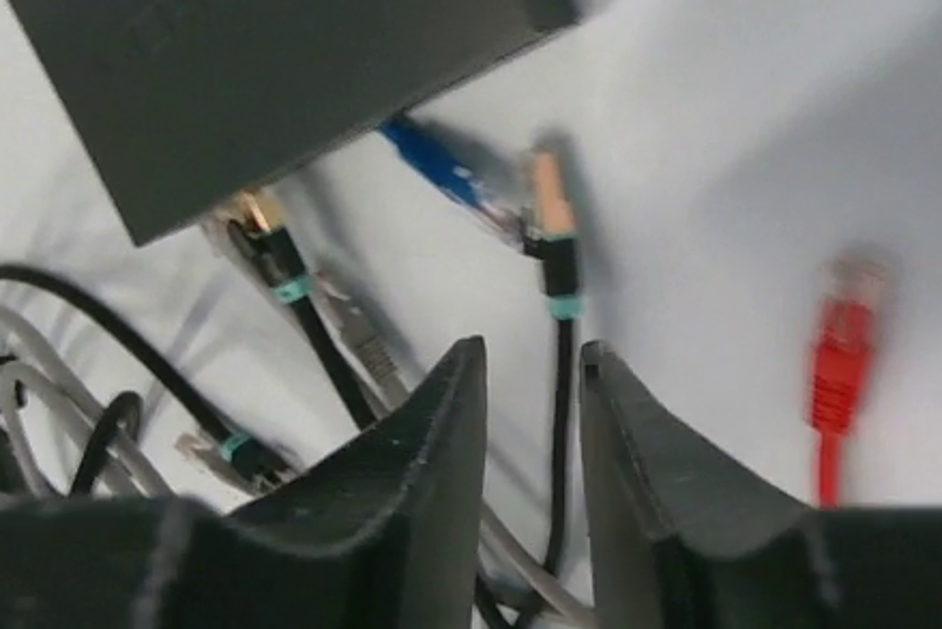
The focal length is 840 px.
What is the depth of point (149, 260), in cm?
32.9
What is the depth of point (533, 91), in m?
0.22
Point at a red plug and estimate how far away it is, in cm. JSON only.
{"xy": [842, 350], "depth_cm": 19.8}
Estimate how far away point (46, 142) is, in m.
0.33
